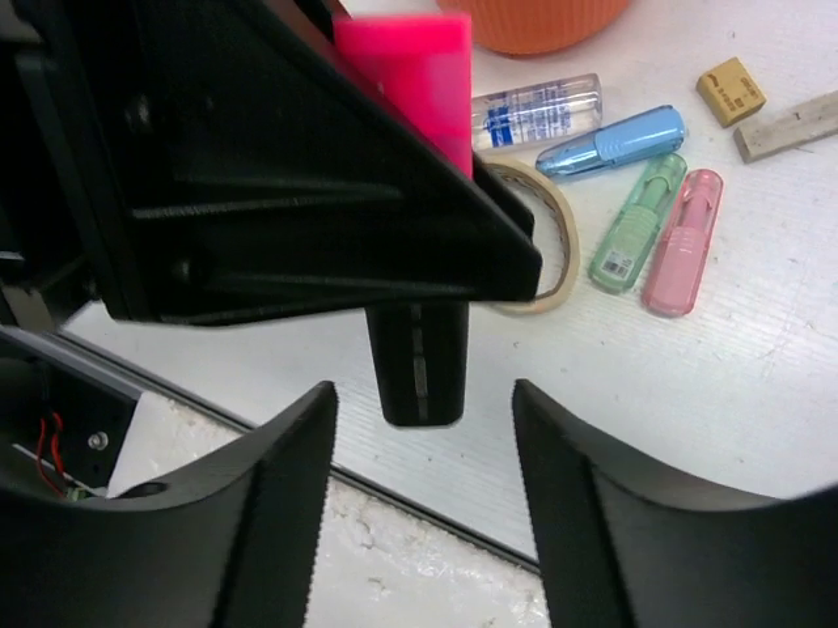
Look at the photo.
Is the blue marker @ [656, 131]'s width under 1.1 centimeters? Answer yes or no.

no

